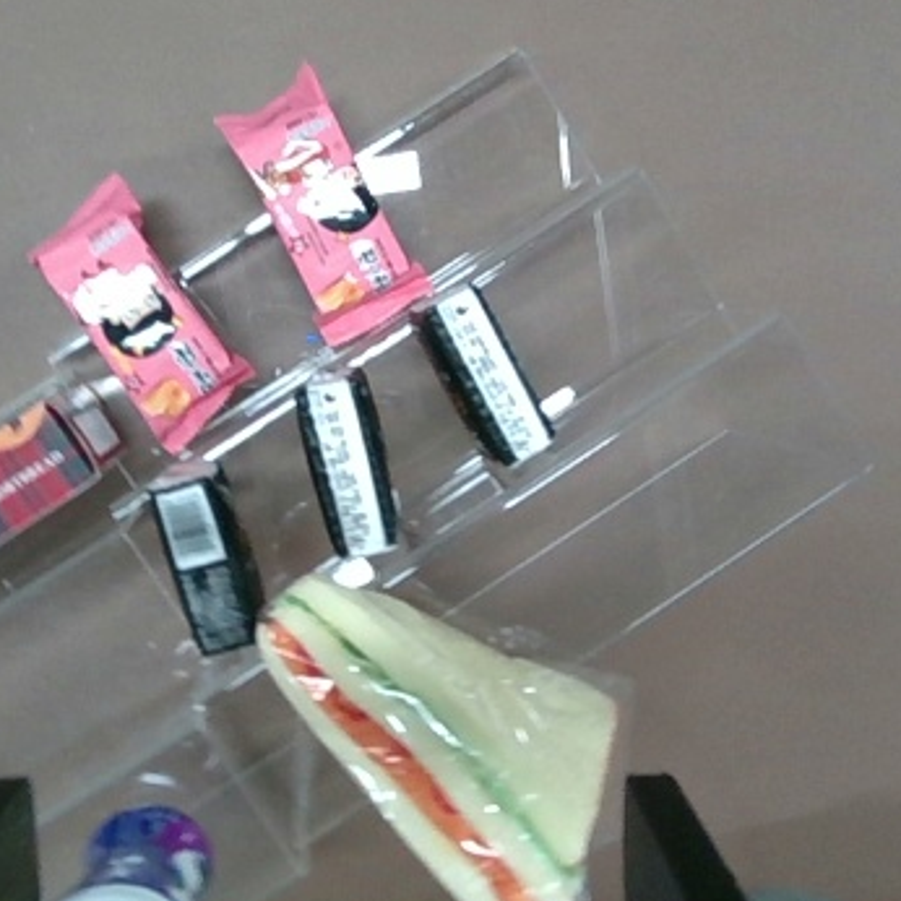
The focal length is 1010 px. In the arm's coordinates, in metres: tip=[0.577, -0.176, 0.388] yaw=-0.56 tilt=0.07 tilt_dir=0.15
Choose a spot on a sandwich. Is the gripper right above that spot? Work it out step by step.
Sandwich: at (443, 766)
Spot straight below the gripper: (348, 521)
Error right in the picture ≈ 0.031 m
Error up in the picture ≈ -0.072 m
Picture right, in the arm's axes = (cos(yaw), sin(yaw)) = (cos(-0.56), sin(-0.56)) = (0.847, -0.531)
Picture up, in the arm's axes = (-sin(yaw), cos(yaw)) = (0.531, 0.847)
Move = error right × picture right + error up × picture up = 0.031 × (0.847, -0.531) + (-0.072) × (0.531, 0.847) = (-0.012, -0.077) m
Goal = tip + move = (0.577, -0.176) + (-0.012, -0.077) = (0.565, -0.253) m
Distance to move = √((-0.012)² + (-0.077)²) = 0.078 m
Lined up (within 0.02 m)? 0.078 ≥ 0.02, so no
